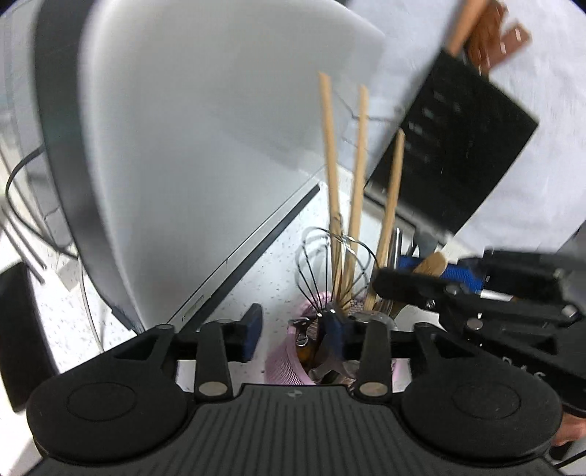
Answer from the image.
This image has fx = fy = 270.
Need depth of the surface at 467,43 from the camera.
=> 20.6 cm
For this image, determine the depth of the surface at 438,162.
=> 29.4 cm
Looking from the camera, how much further away is the surface at 259,376 than the surface at 106,290?
=> 6.7 cm
Work out how far the surface at 426,143 is from the camera's viewpoint.
=> 28.9 cm
Taking depth into account, what's the distance between the surface at 259,376 and the surface at 438,162?
=> 31.2 cm
which of the surface at 503,116 and the surface at 301,419 does the camera see from farther away
=> the surface at 503,116
Between the surface at 301,419 and the surface at 467,43, what's the distance?
=> 38.0 cm
Please estimate how far the surface at 426,143 lies from the surface at 503,116.
=> 10.9 cm
